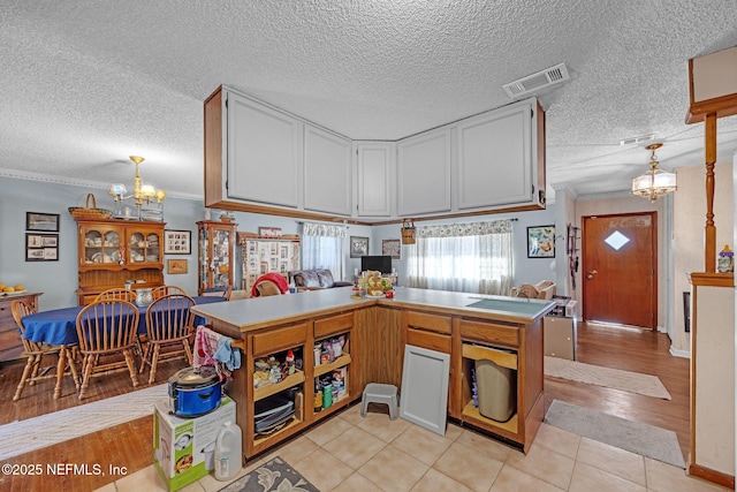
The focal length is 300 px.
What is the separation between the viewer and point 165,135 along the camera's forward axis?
2826 millimetres

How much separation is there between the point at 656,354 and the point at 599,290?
183 cm

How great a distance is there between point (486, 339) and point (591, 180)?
4.04 metres

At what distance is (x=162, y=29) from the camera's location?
1.48m

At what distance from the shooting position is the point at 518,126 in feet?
7.47

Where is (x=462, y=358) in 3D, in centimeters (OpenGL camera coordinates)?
(68, -82, -215)

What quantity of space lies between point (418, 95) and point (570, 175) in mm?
3378

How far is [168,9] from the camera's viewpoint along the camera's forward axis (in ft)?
4.42

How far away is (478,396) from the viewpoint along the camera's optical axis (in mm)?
2129

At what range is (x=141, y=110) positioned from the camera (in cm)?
233

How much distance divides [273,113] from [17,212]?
438 centimetres

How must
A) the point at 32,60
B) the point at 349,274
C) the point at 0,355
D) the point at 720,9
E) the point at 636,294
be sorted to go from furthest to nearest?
the point at 349,274
the point at 636,294
the point at 0,355
the point at 32,60
the point at 720,9

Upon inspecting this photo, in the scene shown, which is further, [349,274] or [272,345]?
[349,274]

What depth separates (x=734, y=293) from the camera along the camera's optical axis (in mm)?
1676

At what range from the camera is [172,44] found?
1.59m

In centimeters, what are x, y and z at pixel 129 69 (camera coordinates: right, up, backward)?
(-147, 108, -181)

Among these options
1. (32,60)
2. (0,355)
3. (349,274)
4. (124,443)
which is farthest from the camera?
(349,274)

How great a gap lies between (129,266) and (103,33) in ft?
13.7

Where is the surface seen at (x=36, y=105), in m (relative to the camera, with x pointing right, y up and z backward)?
(-2.48, 1.05, -2.20)

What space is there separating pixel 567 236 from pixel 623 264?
1.43 meters

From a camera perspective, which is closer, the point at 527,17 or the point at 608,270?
the point at 527,17

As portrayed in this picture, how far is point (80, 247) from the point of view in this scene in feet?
14.0

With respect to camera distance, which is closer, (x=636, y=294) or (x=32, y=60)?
(x=32, y=60)
